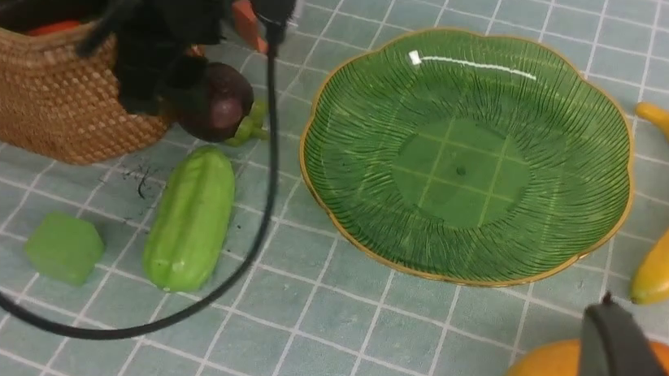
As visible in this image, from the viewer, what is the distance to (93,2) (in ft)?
2.01

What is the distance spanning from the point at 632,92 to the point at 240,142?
0.34m

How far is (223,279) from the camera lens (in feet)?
1.76

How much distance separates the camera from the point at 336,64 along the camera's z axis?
66.5 centimetres

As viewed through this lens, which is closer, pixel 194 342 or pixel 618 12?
pixel 194 342

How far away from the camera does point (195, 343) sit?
50.8 cm

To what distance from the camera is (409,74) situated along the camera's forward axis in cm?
62.5

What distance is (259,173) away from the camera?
593mm

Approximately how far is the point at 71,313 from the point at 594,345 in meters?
0.48

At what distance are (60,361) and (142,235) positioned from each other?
0.11 metres

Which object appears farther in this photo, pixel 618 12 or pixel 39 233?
pixel 618 12

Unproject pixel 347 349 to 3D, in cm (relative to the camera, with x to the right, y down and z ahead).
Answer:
(0.9, 11.0, 50.1)

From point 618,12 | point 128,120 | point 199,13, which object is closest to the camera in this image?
point 199,13

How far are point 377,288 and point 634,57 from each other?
1.103 ft

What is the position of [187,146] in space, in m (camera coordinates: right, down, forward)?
(-0.120, -0.034, 0.611)

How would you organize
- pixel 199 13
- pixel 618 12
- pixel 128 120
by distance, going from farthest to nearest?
pixel 618 12, pixel 128 120, pixel 199 13

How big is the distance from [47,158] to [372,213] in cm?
26.8

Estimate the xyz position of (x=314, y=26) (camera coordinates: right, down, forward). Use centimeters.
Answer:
(-1.9, -15.3, 69.9)

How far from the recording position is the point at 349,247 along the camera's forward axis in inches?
21.61

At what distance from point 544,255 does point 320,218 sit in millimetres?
168

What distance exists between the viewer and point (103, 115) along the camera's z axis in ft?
1.80

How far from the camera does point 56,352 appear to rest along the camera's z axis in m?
0.51

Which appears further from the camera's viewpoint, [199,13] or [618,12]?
[618,12]
